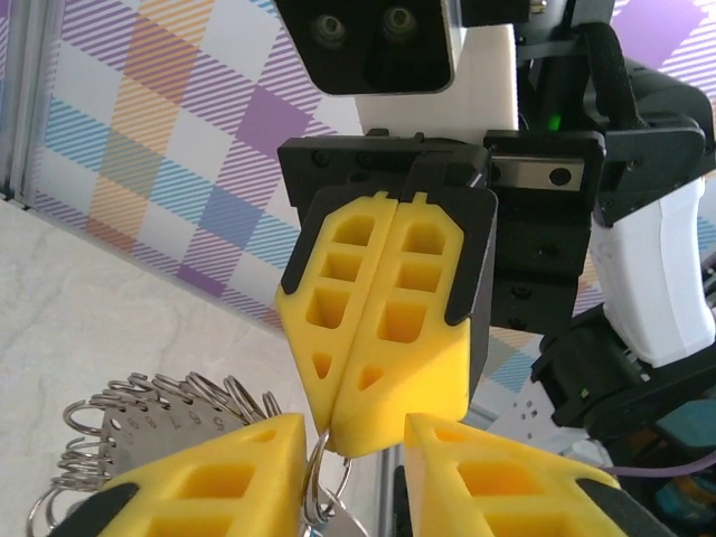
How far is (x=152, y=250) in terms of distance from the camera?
0.781m

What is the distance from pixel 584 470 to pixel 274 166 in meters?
0.657

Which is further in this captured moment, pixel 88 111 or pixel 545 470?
pixel 88 111

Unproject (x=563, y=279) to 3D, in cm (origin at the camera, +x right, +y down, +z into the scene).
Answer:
(7.2, 0.3, 14.8)

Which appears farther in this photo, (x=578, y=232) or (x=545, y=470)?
(x=578, y=232)

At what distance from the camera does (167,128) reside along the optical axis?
2.168 feet

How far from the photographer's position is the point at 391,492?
0.645 meters

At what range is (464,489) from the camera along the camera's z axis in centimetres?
6.1

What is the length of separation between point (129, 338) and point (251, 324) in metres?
0.197

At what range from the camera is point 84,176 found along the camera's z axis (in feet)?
2.353

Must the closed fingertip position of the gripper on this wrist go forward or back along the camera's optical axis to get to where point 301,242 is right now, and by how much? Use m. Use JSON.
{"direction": "forward", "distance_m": 0.031}

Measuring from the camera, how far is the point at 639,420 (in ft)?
1.163

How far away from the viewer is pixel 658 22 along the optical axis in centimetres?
52.2

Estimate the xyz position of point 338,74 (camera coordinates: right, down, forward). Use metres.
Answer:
(-0.004, -0.055, 0.124)

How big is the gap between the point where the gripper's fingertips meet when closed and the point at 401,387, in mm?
14

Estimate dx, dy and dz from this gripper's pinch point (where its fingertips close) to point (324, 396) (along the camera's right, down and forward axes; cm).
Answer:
(-0.7, -0.7, 0.6)

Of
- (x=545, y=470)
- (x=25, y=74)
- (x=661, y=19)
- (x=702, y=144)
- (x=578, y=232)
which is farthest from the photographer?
(x=25, y=74)

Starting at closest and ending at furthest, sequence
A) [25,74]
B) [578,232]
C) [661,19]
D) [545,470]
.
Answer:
[545,470] → [578,232] → [661,19] → [25,74]

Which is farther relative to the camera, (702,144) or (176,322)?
(176,322)

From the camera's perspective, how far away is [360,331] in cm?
10.5

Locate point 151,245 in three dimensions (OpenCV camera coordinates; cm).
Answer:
(-35.5, -4.3, 77.7)

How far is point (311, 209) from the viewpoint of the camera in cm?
12.9

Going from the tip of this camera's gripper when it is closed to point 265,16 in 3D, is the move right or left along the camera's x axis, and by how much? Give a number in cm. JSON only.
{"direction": "left", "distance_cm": 11.2}

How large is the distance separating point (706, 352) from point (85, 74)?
31.35 inches

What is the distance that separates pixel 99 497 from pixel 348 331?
60 mm

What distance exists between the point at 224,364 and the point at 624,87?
608 millimetres

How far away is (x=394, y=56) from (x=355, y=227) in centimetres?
4.6
